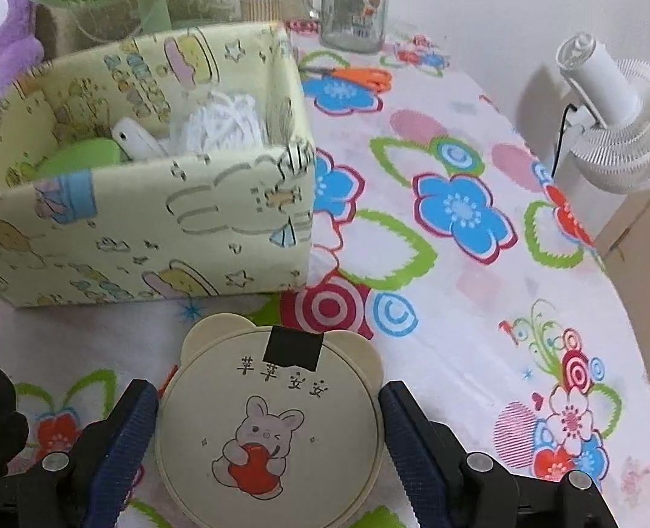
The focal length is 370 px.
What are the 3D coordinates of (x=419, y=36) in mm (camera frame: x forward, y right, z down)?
(468, 151, -335)

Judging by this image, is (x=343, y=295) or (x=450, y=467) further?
(x=343, y=295)

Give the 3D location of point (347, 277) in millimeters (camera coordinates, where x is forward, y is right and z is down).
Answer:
(216, 13, 8)

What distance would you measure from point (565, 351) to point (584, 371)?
2.1 centimetres

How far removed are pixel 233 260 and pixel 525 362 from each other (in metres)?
0.174

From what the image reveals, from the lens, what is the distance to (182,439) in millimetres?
103

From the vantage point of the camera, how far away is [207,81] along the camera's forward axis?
232mm

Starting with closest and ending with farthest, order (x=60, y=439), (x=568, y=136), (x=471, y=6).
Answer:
(x=60, y=439) < (x=471, y=6) < (x=568, y=136)

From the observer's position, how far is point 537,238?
25.2 centimetres

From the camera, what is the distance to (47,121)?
0.212 meters

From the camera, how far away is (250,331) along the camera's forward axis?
12.3 cm

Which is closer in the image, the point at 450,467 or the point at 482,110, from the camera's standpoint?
the point at 450,467

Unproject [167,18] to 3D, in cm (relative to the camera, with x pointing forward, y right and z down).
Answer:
(34.4, -17.1, -29.6)

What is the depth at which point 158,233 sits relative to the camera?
144mm

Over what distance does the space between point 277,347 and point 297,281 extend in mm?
73

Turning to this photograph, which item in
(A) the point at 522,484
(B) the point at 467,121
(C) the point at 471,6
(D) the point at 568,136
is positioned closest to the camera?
(A) the point at 522,484

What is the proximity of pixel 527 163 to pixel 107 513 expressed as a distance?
37.6cm

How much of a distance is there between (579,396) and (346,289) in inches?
6.56

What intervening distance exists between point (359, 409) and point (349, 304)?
3.83 inches

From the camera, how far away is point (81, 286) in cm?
16.7

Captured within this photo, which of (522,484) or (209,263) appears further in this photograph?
(209,263)

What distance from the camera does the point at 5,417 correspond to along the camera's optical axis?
0.093 metres

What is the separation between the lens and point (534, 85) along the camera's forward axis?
0.629 metres
